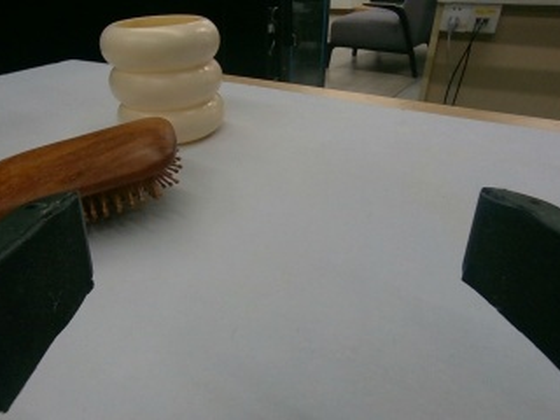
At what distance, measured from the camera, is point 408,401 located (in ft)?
0.473

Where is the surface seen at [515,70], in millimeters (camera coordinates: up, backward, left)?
(451, -1290, -759)

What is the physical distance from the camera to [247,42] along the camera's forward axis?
153.4 cm

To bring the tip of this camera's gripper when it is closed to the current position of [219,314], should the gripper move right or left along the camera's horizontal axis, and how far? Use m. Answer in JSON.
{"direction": "left", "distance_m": 0.028}

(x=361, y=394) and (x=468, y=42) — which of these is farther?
(x=468, y=42)

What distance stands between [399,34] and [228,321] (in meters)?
3.469

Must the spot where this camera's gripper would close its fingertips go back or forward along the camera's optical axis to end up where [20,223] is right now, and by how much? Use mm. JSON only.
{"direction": "back", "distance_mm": 45}

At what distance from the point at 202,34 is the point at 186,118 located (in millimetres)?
70

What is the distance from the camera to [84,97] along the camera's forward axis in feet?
1.620

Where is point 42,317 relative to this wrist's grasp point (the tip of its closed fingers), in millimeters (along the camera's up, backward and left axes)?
(-12, 45, 44)

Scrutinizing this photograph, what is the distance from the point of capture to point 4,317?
5.7 cm

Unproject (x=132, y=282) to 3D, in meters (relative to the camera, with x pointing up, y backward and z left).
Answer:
(-0.039, -0.195, 0.078)

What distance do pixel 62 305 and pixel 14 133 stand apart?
0.405 meters

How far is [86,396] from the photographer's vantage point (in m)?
0.142

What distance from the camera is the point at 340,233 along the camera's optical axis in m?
0.231

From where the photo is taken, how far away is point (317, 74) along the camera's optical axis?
7.103 feet

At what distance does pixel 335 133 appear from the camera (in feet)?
1.195

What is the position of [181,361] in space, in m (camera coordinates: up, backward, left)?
(-0.064, -0.156, 0.042)

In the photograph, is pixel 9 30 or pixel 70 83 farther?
pixel 9 30

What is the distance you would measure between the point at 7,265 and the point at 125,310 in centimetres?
13.1

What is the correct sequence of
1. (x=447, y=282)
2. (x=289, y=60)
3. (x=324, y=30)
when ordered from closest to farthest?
1. (x=447, y=282)
2. (x=289, y=60)
3. (x=324, y=30)

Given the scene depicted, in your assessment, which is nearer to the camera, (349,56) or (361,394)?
(361,394)

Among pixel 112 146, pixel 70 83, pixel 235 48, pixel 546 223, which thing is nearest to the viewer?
pixel 546 223

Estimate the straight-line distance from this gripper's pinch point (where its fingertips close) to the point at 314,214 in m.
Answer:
0.138

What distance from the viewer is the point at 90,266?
0.282 feet

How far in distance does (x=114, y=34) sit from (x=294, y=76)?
159.1 centimetres

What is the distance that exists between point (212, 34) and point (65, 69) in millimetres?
478
